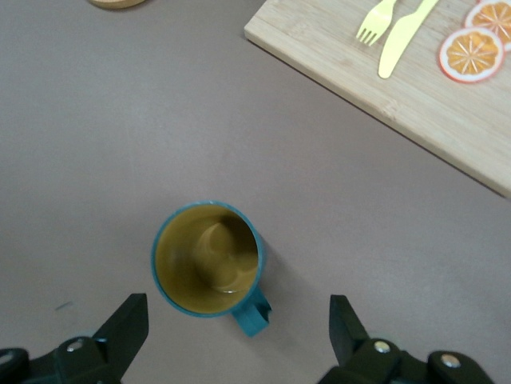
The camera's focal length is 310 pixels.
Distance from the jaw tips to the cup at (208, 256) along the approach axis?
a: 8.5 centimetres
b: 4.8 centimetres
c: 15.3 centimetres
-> c
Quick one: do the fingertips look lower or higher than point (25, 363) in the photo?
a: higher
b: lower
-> a
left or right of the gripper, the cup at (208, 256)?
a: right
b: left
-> b
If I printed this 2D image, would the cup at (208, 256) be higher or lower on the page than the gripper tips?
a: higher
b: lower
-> a
